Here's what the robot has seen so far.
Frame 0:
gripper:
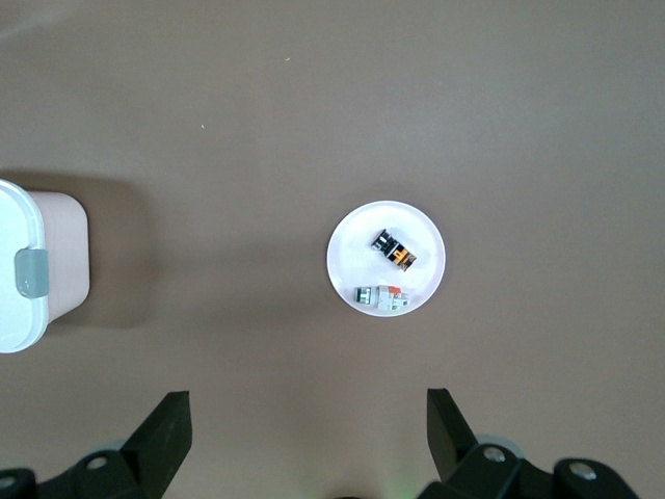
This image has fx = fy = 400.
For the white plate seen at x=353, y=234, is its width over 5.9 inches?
yep
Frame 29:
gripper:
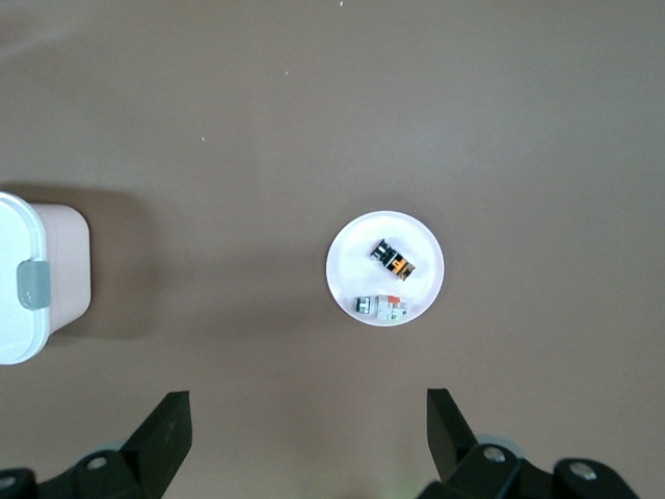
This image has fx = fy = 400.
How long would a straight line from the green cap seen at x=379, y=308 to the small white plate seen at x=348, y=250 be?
roughly 4.1 inches
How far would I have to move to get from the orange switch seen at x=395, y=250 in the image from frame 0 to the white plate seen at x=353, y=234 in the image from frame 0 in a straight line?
roughly 2.9 inches
